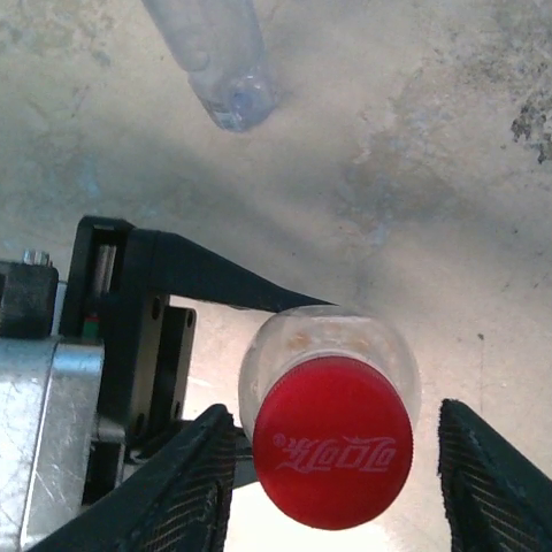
Operator: After a 180-degree roll of the camera about its lens axis, is the bottle near (213, 39) pictured to the left or right of the red cap near (334, 428)?
Robot: right
Operator: Would a depth camera at this viewpoint give the red cap near (334, 428) a greater depth reading than the bottle near (213, 39)?
Robot: no
Operator: If the camera image is displayed rotated a half-turn, which side, left or right, would the bottle near (213, 39) be on relative to the red cap near (334, 428)?
Robot: right
Operator: With depth measured from the camera, does `depth(the red cap near (334, 428)) < depth(the bottle near (213, 39))` hold?
Robot: yes
